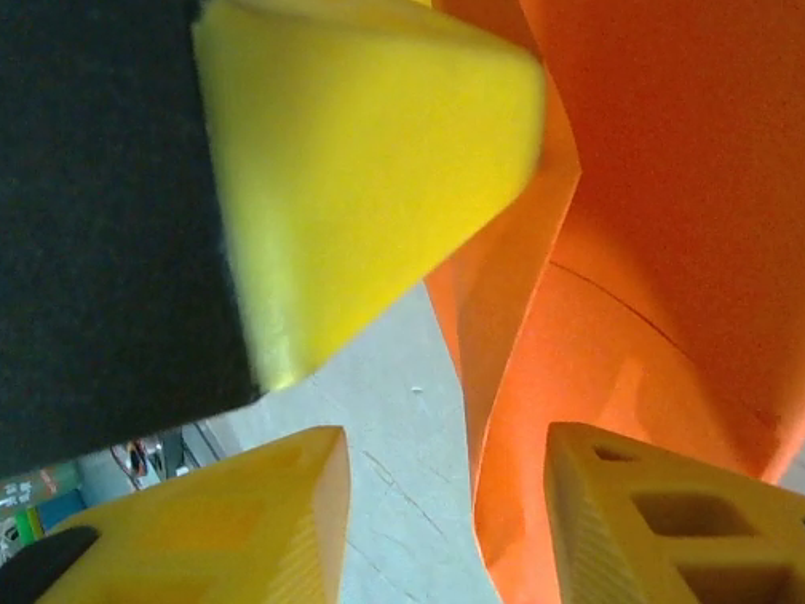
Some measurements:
Q1. How far forward along the approach axis does the paper @ 698,157 sit relative to the gripper's fingertips? Give it in centimeters. Answer in a sentence.
A1. Counting only the direction the gripper points, the paper @ 698,157 is ahead of the jaw tips by 0.9cm.

Q2. Is the target, the paper @ 698,157, left or right of where the fingers are? Answer in a sentence.
A2. Relative to the gripper, the paper @ 698,157 is on the right.

Q3. Operator here: in the gripper camera, should I jog up or down to aim at the paper @ 698,157? Answer in a sentence.
A3. In the wrist camera frame, the gripper points at the paper @ 698,157 by going up.

